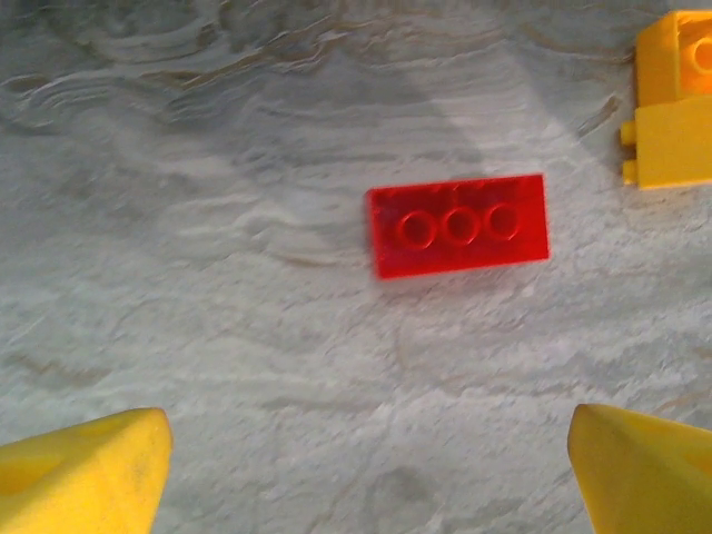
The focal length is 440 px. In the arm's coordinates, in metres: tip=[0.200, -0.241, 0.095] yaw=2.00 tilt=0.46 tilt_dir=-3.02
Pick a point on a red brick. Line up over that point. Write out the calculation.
Red brick: at (458, 226)
Where the gripper would land: (337, 354)
Gap right in the image ≈ 0.042 m
Gap up in the image ≈ 0.049 m
Image right, in the arm's axes = (cos(yaw), sin(yaw)) = (cos(2.00), sin(2.00)) = (-0.416, 0.909)
Image up, in the arm's axes = (-sin(yaw), cos(yaw)) = (-0.909, -0.416)
Move = gap right · image right + gap up · image up = 0.042 · (-0.416, 0.909) + 0.049 · (-0.909, -0.416) = (-0.062, 0.018) m
Target = tip + move = (0.200, -0.241) + (-0.062, 0.018) = (0.138, -0.223) m
Distance to move = √((-0.062)² + 0.018²) = 0.065 m
Already lined up (within 0.02 m)? 0.065 ≥ 0.02, so no
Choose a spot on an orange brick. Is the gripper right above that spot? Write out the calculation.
Orange brick: at (673, 106)
Where the gripper would land: (337, 354)
Gap right in the image ≈ 0.126 m
Gap up in the image ≈ 0.094 m
Image right, in the arm's axes = (cos(yaw), sin(yaw)) = (cos(2.00), sin(2.00)) = (-0.416, 0.909)
Image up, in the arm's axes = (-sin(yaw), cos(yaw)) = (-0.909, -0.416)
Move = gap right · image right + gap up · image up = 0.126 · (-0.416, 0.909) + 0.094 · (-0.909, -0.416) = (-0.138, 0.075) m
Target = tip + move = (0.200, -0.241) + (-0.138, 0.075) = (0.062, -0.166) m
Distance to move = √((-0.138)² + 0.075²) = 0.157 m
Lined up (within 0.02 m)? 0.157 ≥ 0.02, so no
